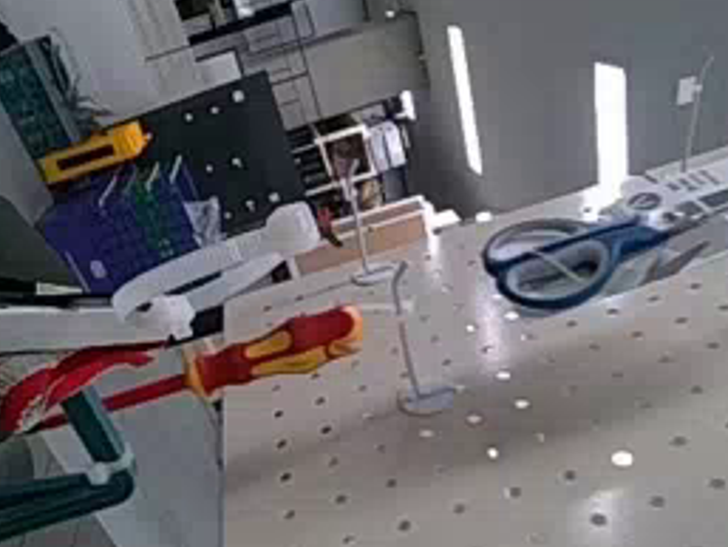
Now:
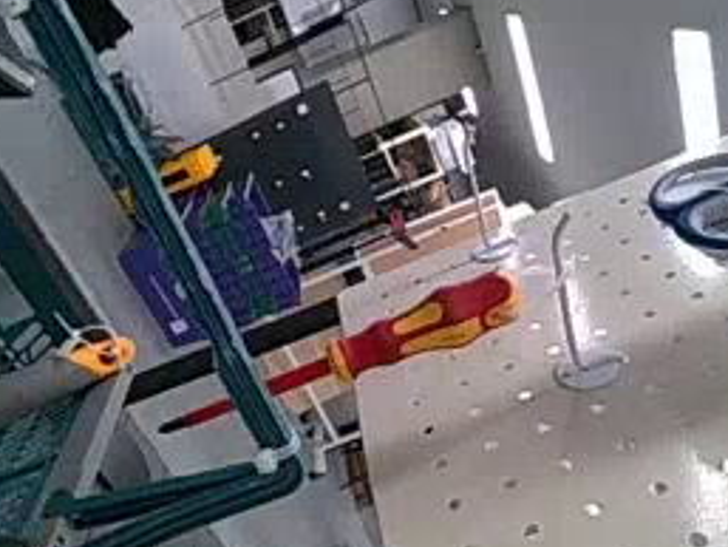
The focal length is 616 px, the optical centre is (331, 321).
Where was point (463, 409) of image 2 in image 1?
[315, 426]
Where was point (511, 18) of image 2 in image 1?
[452, 30]
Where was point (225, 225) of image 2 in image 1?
[147, 206]
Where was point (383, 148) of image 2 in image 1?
[319, 143]
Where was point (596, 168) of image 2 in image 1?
[519, 188]
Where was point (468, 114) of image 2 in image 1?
[405, 118]
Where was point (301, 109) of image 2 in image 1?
[237, 96]
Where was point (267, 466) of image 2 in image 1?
[99, 478]
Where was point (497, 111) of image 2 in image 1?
[432, 119]
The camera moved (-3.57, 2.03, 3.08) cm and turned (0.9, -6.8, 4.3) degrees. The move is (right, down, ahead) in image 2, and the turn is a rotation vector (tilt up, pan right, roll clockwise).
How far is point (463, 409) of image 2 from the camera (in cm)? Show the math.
In image 1: (315, 426)
Lens distortion: small
With the camera's turn undone = (315, 426) rotated by (-0.9, 6.8, -4.3) degrees = (397, 435)
Shift in x = 397 - 463 = -66 px
Pixels from centre = 397 - 331 = 66 px
Depth = (focal length * move right - pixels from centre * move ahead) / shift = (616 * (-3.57) - 66 * 3.08) / (-66) = (-2199.12 - 203.28) / (-66) = -2402.4 / (-66) = 36.4 cm
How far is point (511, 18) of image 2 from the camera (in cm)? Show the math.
In image 1: (452, 30)
Lens distortion: small
With the camera's turn undone = (452, 30) rotated by (-0.9, 6.8, -4.3) degrees = (506, 22)
Shift in x = 506 - 511 = -5 px, too small to triangulate
Depth ≈ 444.7 cm
